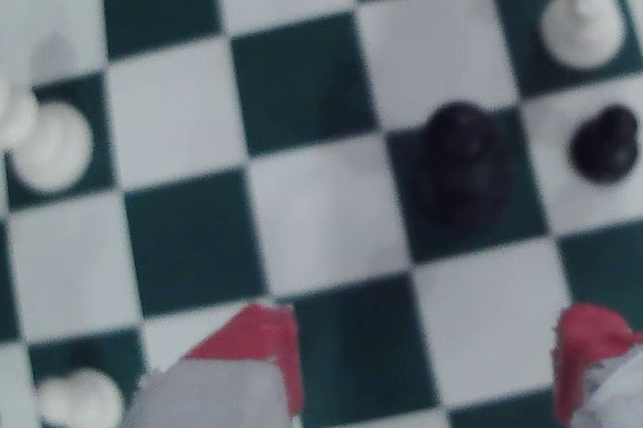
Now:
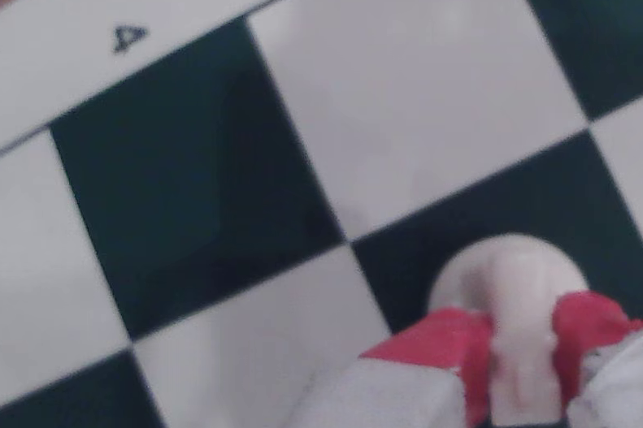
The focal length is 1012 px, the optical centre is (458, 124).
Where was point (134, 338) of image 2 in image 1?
[361, 4]
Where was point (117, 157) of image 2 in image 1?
out of view
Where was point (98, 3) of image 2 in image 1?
out of view
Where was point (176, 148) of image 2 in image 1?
out of view
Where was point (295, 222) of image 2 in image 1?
out of view
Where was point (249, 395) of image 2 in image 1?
[419, 41]
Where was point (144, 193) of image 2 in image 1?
out of view
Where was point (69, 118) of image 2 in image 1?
out of view
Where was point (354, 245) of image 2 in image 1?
out of view
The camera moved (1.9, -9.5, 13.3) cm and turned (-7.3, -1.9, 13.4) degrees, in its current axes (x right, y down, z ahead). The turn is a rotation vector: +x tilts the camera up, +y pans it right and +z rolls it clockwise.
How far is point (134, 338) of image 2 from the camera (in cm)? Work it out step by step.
Match in image 1: (361, 4)
Lens distortion: too large to triangulate
Estimated depth: about 14.1 cm
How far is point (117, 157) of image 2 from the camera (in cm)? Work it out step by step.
Match in image 1: out of view, so can't triangulate
Estimated depth: about 14.6 cm
